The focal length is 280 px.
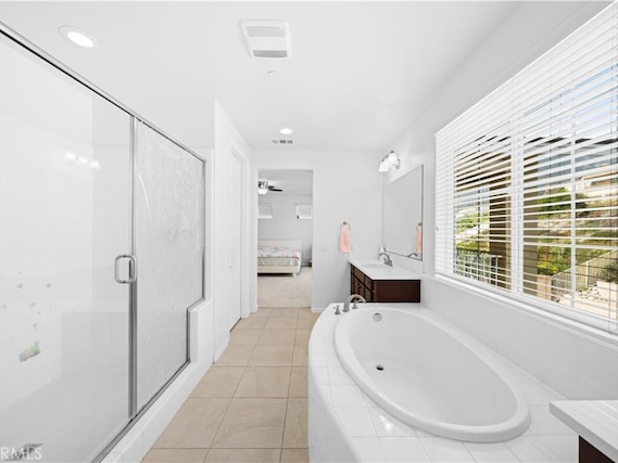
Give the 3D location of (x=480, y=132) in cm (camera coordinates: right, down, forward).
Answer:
(111, -64, 182)

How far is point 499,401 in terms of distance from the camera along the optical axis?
126 cm

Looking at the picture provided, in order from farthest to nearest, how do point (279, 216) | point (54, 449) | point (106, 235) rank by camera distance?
point (279, 216) > point (106, 235) > point (54, 449)

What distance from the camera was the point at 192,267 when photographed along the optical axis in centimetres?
234

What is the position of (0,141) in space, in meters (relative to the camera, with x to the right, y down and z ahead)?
(-1.55, -0.45, 1.42)

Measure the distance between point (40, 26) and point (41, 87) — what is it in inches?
19.0

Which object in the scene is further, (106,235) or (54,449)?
(106,235)

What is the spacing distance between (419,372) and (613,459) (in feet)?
5.47

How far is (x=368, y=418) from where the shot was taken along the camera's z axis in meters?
1.03

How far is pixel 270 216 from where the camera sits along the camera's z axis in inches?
333

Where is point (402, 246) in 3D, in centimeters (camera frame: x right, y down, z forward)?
(109, 18, 329)

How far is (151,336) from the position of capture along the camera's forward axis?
70.3 inches

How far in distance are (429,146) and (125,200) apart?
7.91ft

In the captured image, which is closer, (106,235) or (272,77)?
(106,235)

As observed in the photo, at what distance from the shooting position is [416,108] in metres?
2.66

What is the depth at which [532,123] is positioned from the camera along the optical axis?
1395 millimetres

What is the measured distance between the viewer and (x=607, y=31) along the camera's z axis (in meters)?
1.04

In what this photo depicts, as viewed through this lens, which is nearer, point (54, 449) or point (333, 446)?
point (333, 446)

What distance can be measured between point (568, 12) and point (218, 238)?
2661 millimetres

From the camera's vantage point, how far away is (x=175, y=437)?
64.3 inches

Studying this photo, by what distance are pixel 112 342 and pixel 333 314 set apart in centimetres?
146

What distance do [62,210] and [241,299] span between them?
2.39 m

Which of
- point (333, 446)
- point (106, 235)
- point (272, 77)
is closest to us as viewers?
point (333, 446)
